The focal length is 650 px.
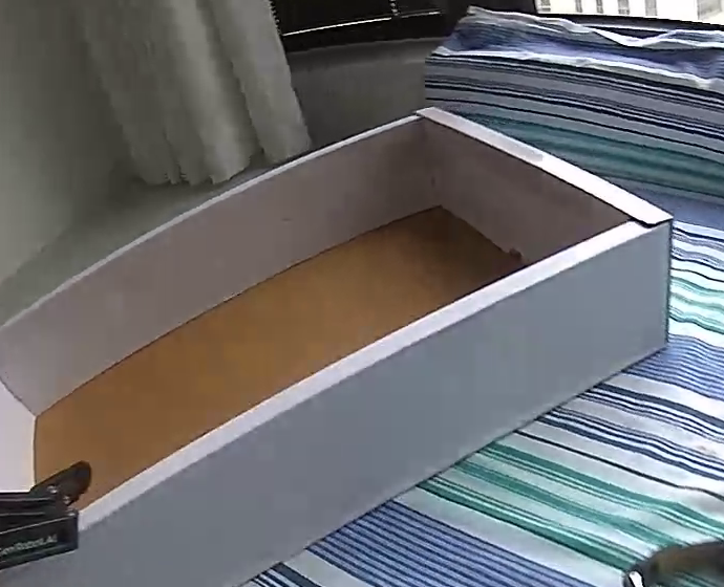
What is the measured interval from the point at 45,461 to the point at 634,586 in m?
0.435

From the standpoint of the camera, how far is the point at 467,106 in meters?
0.674

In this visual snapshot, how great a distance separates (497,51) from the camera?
64.1 centimetres

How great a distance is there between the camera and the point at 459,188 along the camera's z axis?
1.685 ft

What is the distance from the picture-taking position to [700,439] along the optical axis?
0.315 meters

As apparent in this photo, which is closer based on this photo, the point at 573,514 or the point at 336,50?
the point at 573,514

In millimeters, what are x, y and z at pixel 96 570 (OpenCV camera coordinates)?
(-137, 125, 280)

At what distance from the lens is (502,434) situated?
355mm

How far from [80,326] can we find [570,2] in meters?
0.625

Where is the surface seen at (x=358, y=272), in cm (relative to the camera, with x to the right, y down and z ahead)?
(-0.3, -1.7, 52.1)

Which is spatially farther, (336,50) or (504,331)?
(336,50)

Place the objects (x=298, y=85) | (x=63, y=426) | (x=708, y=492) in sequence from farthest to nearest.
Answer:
(x=298, y=85) → (x=63, y=426) → (x=708, y=492)

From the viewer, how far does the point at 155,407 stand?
46.6 cm

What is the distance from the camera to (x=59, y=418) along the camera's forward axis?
49.6cm

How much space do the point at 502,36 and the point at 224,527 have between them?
0.578 meters

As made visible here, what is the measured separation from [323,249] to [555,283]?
11.14 inches

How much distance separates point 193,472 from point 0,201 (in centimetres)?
82.6

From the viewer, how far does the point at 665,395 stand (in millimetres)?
348

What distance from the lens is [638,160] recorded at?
0.558 metres

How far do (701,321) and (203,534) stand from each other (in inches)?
13.39

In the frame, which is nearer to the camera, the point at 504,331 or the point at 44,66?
the point at 504,331

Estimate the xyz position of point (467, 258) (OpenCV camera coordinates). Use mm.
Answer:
(80, -28, 494)

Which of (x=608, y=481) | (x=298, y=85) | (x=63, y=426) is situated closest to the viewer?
(x=608, y=481)
